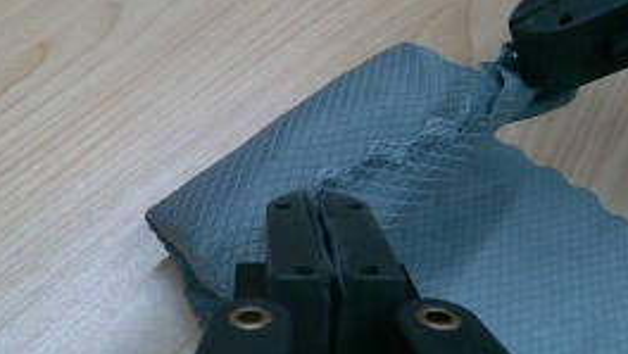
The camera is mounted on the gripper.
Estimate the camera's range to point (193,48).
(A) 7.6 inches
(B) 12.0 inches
(A)

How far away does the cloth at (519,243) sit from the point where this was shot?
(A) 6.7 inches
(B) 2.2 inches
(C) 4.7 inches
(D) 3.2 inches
(A)

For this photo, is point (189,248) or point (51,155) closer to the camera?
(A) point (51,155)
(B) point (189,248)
(B)

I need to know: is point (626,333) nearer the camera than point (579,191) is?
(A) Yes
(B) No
(A)

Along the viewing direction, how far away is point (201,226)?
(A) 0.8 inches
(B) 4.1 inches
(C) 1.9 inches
(B)

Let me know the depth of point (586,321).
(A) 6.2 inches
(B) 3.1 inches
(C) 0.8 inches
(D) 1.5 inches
(A)

